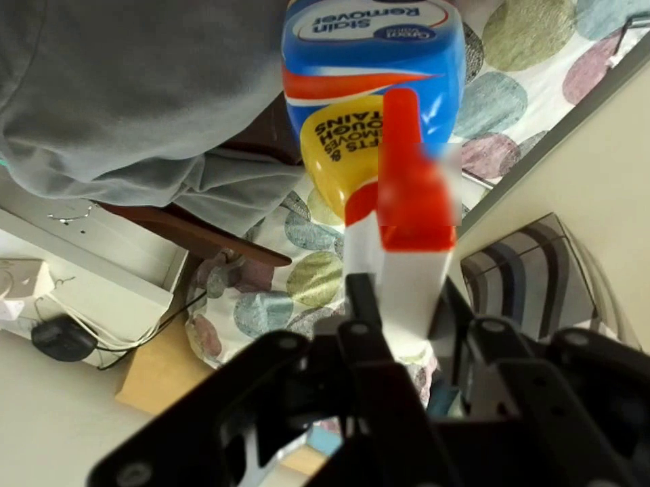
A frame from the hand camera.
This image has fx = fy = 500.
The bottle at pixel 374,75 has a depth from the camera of 8.5 inches.
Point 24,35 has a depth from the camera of 14.9 inches.
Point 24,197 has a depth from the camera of 36.7 inches.
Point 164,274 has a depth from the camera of 41.9 inches.
